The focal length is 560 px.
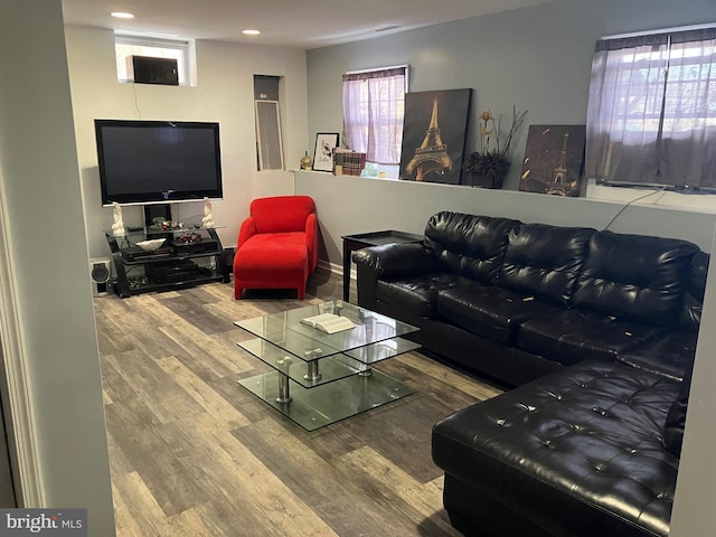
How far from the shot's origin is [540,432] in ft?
6.43

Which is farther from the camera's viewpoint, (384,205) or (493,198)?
(384,205)

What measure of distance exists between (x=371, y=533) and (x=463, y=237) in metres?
2.43

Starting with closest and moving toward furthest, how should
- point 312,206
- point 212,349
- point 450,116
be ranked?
point 212,349
point 450,116
point 312,206

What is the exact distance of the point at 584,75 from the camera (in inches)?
151

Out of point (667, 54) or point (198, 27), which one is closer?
point (667, 54)

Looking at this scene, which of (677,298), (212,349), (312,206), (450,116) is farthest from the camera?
(312,206)

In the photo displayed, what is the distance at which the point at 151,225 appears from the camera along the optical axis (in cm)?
551

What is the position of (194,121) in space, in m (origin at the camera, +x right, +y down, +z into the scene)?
(-1.65, -1.48, 5.65)

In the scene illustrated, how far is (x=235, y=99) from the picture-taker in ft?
19.4

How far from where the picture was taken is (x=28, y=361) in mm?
1267

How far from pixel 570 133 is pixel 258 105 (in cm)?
354

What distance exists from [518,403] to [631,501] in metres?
0.66

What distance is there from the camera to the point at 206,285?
5.51 m

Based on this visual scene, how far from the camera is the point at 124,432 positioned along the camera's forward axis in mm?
2816

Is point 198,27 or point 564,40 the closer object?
point 564,40

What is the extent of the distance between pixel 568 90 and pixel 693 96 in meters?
0.85

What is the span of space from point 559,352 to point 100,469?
2.27 m

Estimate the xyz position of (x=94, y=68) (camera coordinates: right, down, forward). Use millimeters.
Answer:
(-2377, -1801, 5062)

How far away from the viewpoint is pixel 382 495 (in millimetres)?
2344

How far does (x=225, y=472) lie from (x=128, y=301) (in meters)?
2.95

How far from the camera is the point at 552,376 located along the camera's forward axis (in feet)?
8.10

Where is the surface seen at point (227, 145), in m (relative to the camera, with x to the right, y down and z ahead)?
(-1.38, -1.30, 5.95)
